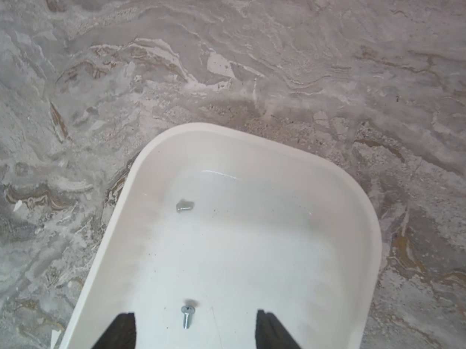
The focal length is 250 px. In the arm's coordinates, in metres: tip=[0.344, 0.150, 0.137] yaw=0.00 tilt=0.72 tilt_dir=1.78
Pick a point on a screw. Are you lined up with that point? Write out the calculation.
Screw: pixel (188, 309)
Spot straight below the gripper: (224, 282)
Error right in the picture ≈ -0.030 m
Error up in the picture ≈ -0.021 m
Picture right, in the arm's axes = (cos(yaw), sin(yaw)) = (cos(0.00), sin(0.00)) = (1.000, 0.000)
Picture up, in the arm's axes = (-sin(yaw), cos(yaw)) = (0.000, 1.000)
Move = error right * picture right + error up * picture up = -0.030 * (1.000, 0.000) + (-0.021) * (0.000, 1.000) = (-0.030, -0.021) m
Goal = tip + move = (0.344, 0.150) + (-0.030, -0.021) = (0.314, 0.129) m
Length of the move = sqrt((-0.030)^2 + (-0.021)^2) = 0.037 m
Lined up (within 0.02 m)? 0.037 >= 0.02, so no
